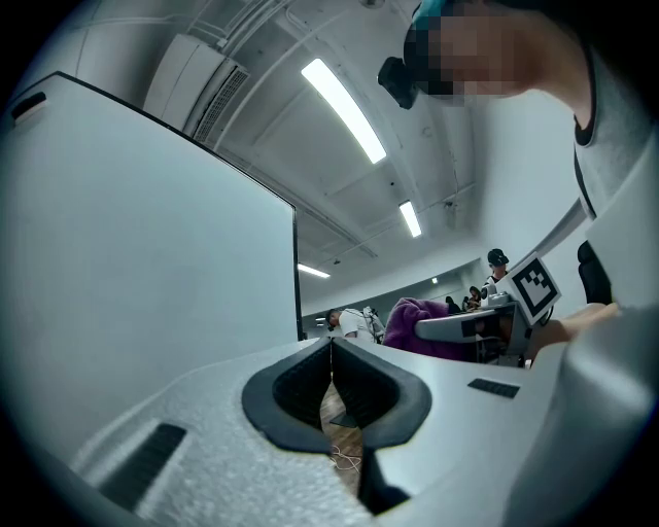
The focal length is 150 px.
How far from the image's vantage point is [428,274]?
143.88 inches

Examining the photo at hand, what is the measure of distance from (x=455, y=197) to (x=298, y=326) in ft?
11.68

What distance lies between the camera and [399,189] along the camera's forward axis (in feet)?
8.71

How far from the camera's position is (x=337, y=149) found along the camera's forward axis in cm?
193.9

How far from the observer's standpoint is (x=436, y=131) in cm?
157.4

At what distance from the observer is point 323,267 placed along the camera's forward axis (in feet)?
16.98

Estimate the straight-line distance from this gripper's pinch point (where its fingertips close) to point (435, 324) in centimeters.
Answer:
13.5

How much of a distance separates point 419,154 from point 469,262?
9.655 ft

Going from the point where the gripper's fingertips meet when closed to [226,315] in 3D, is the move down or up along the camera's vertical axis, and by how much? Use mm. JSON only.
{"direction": "down", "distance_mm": 63}

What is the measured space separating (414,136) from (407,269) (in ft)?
10.62

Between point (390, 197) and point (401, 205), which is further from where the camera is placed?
point (390, 197)

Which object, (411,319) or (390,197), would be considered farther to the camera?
(390,197)

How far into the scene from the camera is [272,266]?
443 mm

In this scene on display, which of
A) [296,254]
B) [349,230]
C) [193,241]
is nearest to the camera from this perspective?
[193,241]

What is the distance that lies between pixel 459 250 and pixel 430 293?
138.3cm

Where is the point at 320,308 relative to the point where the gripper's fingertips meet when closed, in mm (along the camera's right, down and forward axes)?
(-281, 1632, 5232)

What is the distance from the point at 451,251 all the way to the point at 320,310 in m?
4.43

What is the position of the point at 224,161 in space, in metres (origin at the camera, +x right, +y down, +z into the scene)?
(-0.348, -0.337, 0.414)

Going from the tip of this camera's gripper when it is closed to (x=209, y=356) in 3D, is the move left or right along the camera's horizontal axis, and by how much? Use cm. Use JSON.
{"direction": "left", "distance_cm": 23.1}

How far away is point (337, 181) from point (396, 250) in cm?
286.5

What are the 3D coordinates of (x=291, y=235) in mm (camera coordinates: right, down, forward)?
(-137, -96, 571)

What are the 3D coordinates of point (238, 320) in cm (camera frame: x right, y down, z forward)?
(-19.8, 13.2, 30.1)

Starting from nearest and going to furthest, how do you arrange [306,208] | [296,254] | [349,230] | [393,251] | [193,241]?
[193,241] → [296,254] → [306,208] → [349,230] → [393,251]

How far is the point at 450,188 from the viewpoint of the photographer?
97.95 inches

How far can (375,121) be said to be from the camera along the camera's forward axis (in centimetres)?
151.7

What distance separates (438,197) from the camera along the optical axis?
2713 millimetres

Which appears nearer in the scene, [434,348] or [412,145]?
[434,348]
